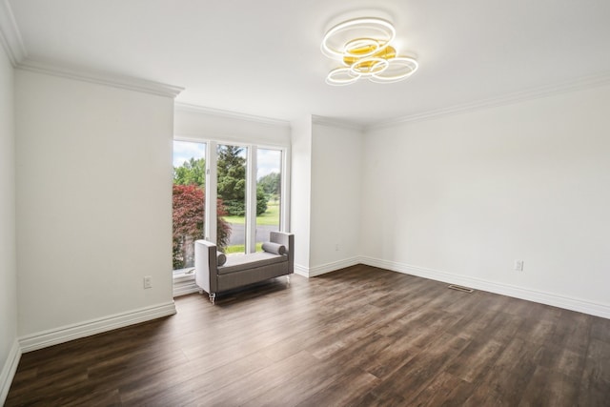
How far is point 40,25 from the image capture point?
80.8 inches

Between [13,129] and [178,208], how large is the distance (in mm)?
1828

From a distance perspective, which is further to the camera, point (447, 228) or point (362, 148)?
point (362, 148)

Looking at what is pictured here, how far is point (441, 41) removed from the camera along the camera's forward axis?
90.7 inches

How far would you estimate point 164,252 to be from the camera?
328 cm

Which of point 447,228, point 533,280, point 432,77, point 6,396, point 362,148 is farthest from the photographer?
point 362,148

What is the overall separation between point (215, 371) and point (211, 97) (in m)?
3.00

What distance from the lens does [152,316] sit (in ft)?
10.4

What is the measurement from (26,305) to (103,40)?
2315 millimetres

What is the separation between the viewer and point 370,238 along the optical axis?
17.7ft

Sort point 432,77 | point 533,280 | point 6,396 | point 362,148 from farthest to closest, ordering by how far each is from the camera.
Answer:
point 362,148
point 533,280
point 432,77
point 6,396

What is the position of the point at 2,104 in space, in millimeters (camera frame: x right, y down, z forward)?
(-2156, -706, 2102)

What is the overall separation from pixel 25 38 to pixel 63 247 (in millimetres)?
1711

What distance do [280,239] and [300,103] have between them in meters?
2.02

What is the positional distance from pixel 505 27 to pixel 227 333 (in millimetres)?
3401

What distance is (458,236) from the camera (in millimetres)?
4281

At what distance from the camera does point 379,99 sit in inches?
150

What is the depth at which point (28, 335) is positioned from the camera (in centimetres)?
254

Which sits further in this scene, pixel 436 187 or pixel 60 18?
pixel 436 187

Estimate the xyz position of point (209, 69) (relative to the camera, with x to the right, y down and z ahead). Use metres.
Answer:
(-0.92, -1.29, 2.83)

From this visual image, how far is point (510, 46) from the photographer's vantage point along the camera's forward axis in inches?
93.7

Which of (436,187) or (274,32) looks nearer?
(274,32)

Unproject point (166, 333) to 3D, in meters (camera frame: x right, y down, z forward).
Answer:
(-1.34, 1.25, 2.86)
